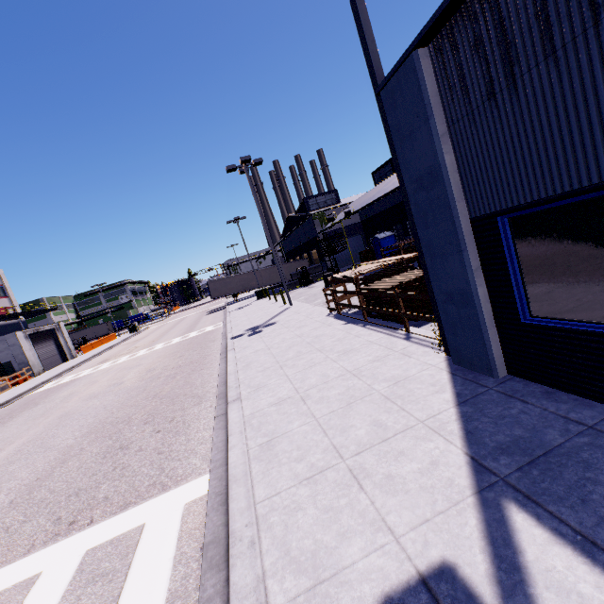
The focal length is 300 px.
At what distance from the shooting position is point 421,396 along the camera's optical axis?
496 cm

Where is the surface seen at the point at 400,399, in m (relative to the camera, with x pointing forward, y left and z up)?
(5.07, -1.66, -1.64)

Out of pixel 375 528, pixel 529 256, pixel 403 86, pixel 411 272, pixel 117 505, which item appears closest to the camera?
pixel 375 528

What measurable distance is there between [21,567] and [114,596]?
7.43 feet

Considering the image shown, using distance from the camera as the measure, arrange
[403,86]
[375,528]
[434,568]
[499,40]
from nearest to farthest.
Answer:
1. [434,568]
2. [375,528]
3. [499,40]
4. [403,86]

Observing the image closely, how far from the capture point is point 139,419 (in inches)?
358

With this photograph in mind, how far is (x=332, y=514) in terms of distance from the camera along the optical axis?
10.8ft

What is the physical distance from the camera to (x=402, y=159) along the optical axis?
509cm

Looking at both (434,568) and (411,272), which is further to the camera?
(411,272)

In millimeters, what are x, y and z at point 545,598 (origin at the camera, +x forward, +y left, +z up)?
(2076, -1677, -2040)

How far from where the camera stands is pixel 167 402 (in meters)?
9.80

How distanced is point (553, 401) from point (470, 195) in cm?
295

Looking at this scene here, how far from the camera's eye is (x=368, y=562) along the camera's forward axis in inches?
106

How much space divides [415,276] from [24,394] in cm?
2812

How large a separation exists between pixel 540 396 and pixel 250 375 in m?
6.84

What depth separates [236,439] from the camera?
5488mm

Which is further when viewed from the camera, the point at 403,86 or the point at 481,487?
the point at 403,86

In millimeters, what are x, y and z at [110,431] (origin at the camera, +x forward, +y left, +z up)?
(8836, 5591, -3797)

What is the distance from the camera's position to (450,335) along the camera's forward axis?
5461mm

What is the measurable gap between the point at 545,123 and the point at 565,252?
4.73 ft

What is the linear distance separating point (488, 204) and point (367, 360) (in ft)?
13.9

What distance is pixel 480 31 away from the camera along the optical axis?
3459 millimetres

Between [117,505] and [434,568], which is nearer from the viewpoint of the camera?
[434,568]
